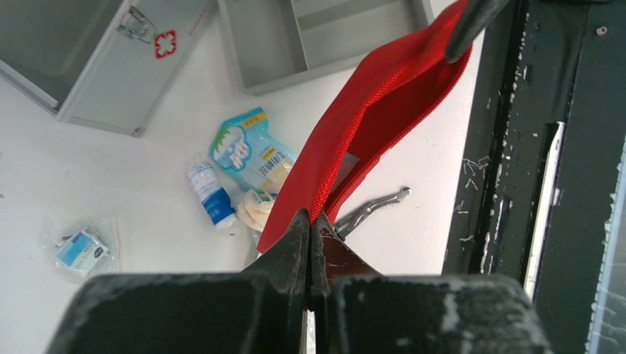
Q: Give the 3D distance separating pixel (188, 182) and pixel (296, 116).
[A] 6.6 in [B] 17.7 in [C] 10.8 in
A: A
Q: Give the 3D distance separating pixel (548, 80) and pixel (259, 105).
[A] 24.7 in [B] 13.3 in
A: B
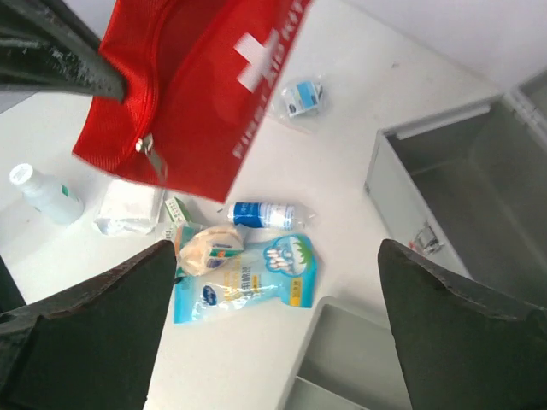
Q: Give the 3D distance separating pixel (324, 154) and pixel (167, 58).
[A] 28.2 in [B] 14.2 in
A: B
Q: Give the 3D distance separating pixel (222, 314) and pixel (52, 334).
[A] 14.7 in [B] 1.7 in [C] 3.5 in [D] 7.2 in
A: A
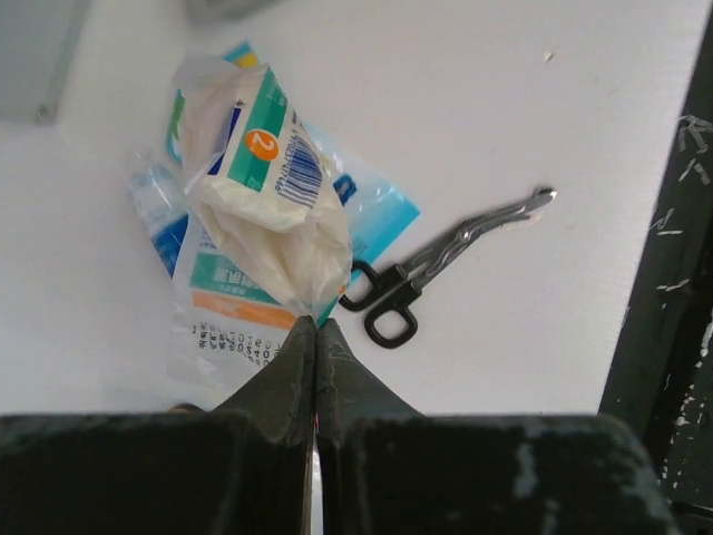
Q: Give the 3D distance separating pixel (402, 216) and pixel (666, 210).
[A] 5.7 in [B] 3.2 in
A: A
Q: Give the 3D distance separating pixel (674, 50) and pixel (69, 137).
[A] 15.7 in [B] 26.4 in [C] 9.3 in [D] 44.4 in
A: A
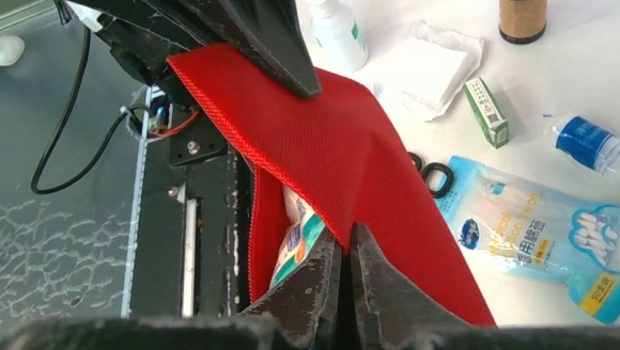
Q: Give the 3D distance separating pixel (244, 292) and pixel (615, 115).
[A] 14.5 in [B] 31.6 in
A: A
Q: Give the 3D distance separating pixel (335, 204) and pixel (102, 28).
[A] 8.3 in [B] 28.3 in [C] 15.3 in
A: C
